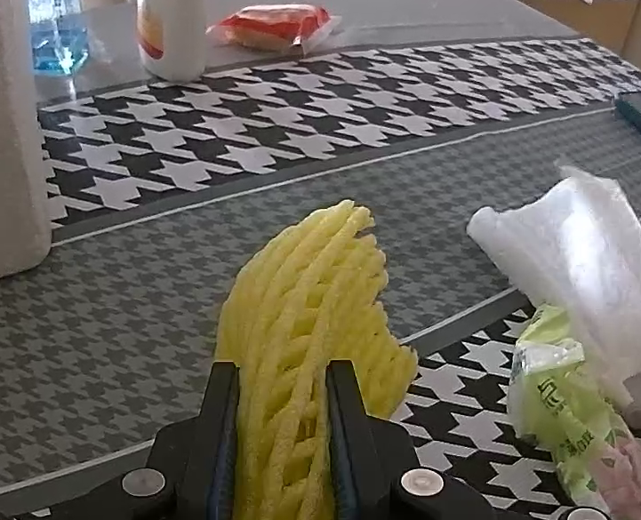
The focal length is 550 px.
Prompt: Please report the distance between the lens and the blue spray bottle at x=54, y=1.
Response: Roughly 29.6 cm

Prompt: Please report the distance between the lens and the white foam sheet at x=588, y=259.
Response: Roughly 22.7 cm

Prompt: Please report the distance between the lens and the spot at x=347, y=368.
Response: Roughly 11.3 cm

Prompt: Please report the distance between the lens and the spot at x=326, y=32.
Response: Roughly 39.0 cm

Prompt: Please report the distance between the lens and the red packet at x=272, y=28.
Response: Roughly 36.5 cm

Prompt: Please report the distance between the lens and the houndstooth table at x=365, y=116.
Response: Roughly 32.7 cm

